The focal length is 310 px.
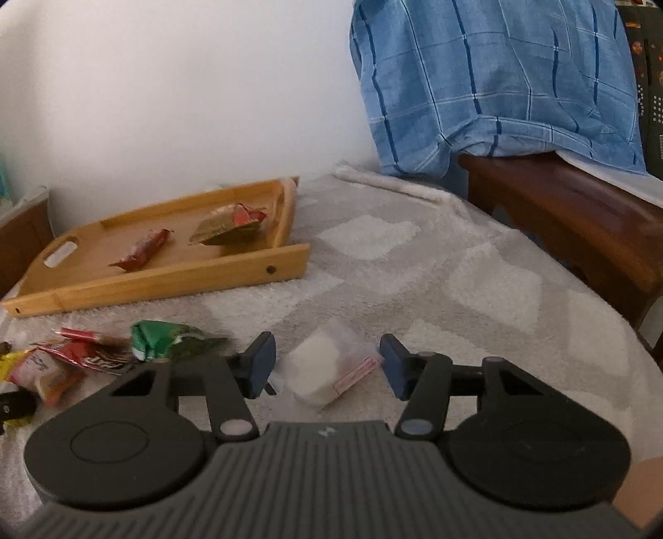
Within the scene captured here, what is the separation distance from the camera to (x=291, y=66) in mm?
531

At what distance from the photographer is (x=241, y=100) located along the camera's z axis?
1.821ft

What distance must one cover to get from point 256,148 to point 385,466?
25.63 inches

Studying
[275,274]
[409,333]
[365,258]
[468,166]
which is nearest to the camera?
[409,333]

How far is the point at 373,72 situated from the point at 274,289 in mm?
467

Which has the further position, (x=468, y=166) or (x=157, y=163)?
(x=157, y=163)

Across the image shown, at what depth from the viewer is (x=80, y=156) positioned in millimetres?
538

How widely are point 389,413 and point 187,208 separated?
1.370 feet

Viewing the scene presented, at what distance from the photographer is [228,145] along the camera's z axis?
23.58 inches

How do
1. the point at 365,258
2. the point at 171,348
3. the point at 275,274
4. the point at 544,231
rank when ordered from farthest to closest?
the point at 544,231
the point at 365,258
the point at 275,274
the point at 171,348

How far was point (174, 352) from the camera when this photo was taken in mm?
153

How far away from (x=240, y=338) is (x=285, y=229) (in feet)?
0.332

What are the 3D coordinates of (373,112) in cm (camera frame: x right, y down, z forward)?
(8.5, -28.1, 52.2)

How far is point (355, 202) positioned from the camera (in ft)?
1.316

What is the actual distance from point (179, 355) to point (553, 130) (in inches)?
23.65

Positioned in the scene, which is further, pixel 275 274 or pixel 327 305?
pixel 275 274

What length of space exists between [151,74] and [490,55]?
656mm

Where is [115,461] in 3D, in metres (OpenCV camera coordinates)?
(-0.039, 0.036, 0.038)

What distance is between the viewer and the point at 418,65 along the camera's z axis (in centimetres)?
45.8

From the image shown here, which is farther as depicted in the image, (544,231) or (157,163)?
(157,163)

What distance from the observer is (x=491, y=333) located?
0.581 feet

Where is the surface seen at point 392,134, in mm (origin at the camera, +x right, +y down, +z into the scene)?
(123, -248, 550)

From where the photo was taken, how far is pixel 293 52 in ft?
1.690
